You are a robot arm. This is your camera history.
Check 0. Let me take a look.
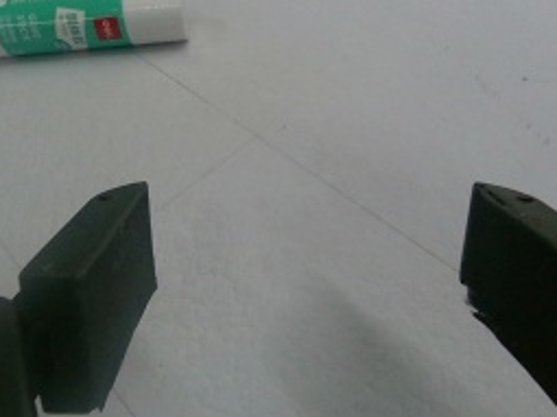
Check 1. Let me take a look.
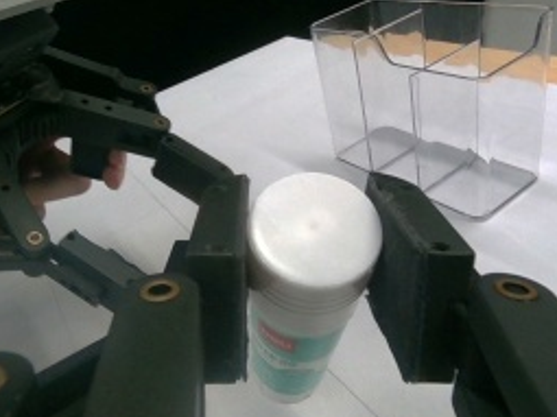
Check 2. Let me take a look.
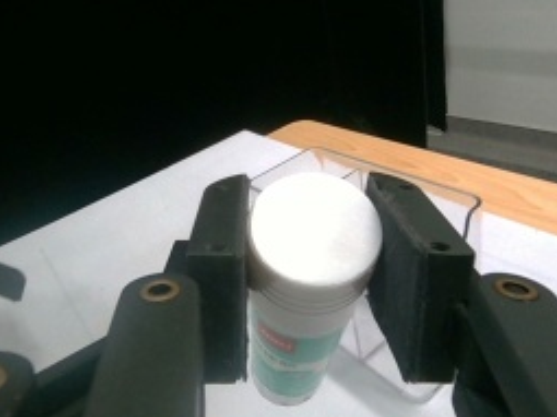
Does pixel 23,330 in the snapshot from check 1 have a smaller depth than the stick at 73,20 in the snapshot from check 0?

No.

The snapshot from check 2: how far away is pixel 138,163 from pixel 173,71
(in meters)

0.233

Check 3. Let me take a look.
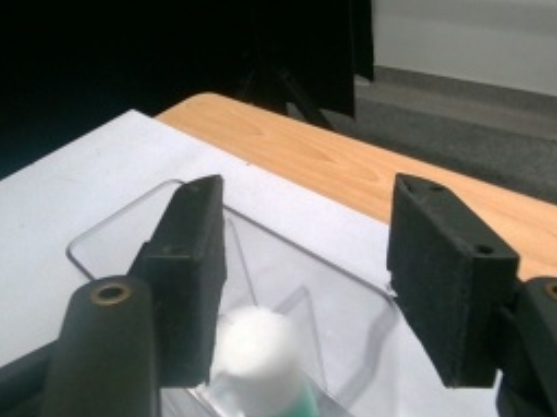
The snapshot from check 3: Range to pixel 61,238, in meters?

0.368

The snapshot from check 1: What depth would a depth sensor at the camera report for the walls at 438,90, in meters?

0.237

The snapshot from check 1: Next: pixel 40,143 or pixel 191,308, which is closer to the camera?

pixel 191,308

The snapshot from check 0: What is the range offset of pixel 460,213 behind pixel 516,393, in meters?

0.033

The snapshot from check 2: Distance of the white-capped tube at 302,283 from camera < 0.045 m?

No.

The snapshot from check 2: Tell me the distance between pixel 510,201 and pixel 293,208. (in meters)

0.392

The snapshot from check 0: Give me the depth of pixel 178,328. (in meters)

0.137

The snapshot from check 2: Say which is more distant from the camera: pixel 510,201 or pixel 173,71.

pixel 173,71

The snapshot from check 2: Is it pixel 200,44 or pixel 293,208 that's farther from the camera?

pixel 200,44

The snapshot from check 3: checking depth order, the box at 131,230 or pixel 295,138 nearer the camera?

box at 131,230

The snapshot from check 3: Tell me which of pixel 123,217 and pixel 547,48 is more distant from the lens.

pixel 547,48

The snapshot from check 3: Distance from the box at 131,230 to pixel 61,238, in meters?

0.059

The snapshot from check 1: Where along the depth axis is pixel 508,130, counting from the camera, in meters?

0.243

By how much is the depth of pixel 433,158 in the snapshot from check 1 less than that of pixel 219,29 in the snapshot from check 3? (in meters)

0.964

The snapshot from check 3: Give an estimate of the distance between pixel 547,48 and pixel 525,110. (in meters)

0.215

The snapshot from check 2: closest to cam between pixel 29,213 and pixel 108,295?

pixel 108,295

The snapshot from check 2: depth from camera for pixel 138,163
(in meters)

1.112

